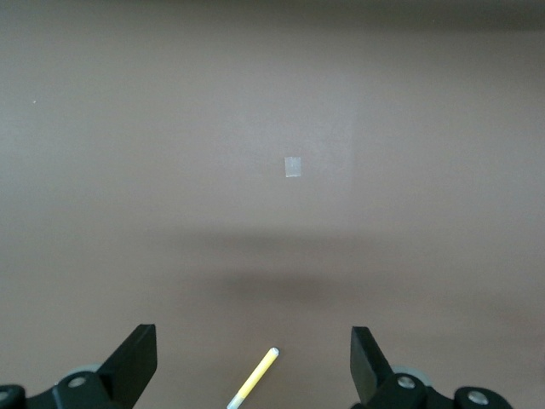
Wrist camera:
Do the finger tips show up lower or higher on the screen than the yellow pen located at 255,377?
Higher.

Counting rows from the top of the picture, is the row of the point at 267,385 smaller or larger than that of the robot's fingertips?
Larger.

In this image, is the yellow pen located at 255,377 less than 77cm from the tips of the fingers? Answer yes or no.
Yes.

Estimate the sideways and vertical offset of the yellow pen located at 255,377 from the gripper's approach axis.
Left by 2.1cm; down by 24.2cm.

